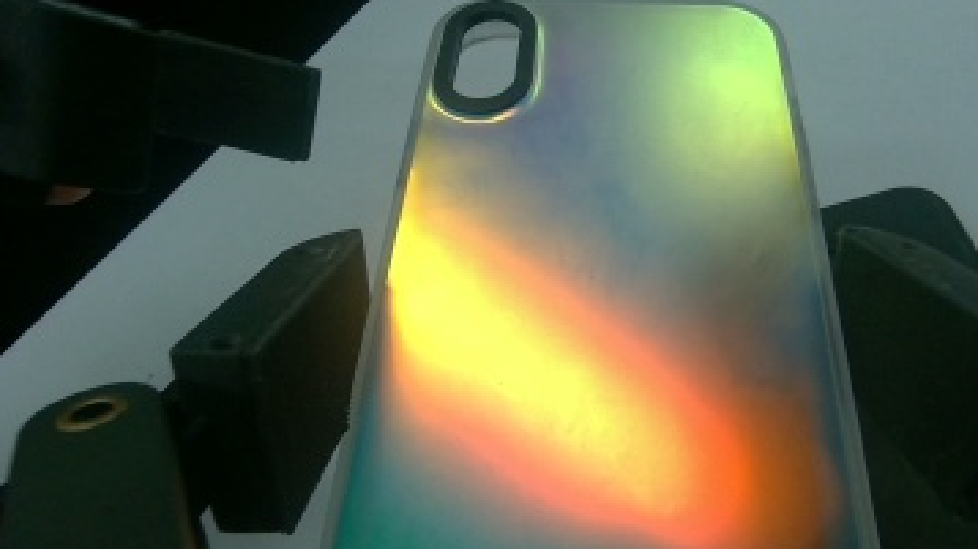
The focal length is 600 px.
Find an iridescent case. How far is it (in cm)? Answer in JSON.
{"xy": [602, 454], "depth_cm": 7.4}
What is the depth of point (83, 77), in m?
0.08
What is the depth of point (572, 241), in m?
0.09
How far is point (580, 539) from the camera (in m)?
0.07
